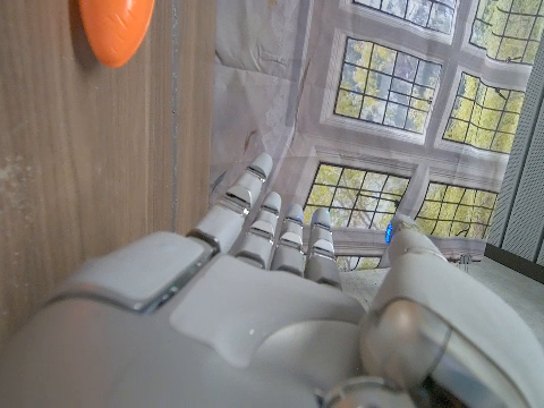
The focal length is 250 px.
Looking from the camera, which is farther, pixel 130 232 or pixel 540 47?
pixel 540 47

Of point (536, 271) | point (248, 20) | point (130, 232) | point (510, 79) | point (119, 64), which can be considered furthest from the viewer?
point (536, 271)

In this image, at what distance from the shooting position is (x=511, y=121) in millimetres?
651

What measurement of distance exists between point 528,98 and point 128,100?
1.764m

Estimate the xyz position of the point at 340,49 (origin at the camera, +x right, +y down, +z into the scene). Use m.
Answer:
(0.164, -0.335, 0.583)

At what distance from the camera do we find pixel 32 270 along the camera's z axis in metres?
0.164

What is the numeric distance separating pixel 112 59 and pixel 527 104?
177.1cm

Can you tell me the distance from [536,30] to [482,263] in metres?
1.063

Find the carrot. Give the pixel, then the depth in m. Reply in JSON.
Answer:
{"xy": [116, 28], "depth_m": 0.180}

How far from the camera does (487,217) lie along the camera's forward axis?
739 millimetres

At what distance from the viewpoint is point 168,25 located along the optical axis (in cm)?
32.7

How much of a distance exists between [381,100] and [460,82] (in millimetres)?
234

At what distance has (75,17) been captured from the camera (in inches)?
7.18

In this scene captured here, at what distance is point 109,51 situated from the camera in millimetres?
183

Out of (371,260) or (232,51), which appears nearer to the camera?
(232,51)

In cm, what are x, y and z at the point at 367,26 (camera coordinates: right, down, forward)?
(22.7, -38.4, 57.4)

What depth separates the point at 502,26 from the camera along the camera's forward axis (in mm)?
615

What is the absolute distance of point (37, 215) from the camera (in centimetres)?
16.5
